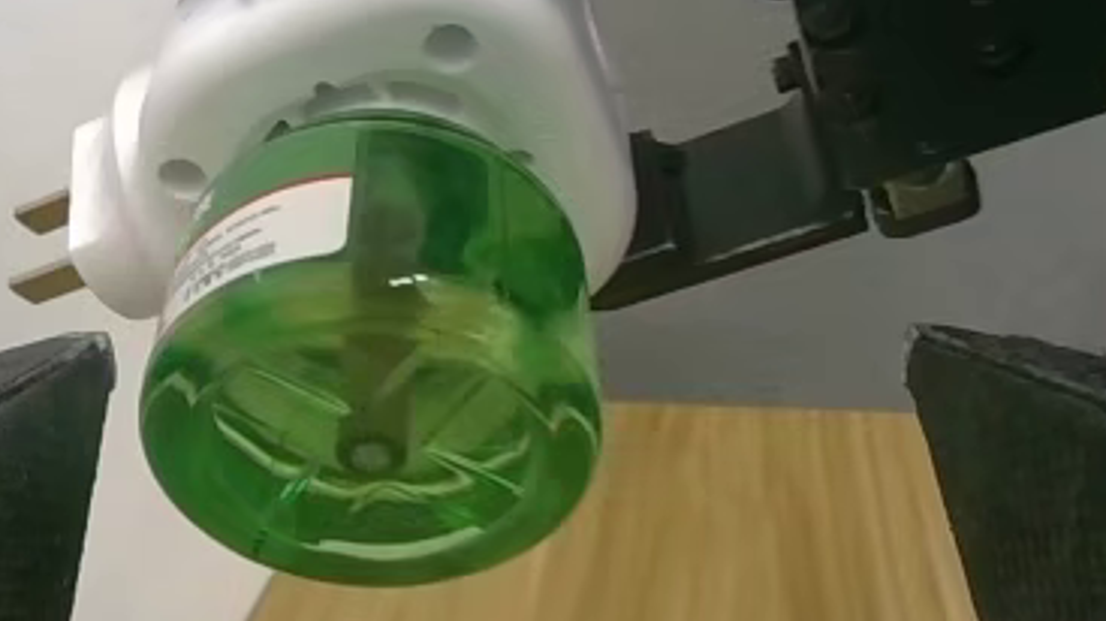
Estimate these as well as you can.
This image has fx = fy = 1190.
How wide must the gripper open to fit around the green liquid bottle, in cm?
3.8cm
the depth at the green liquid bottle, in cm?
10.2cm
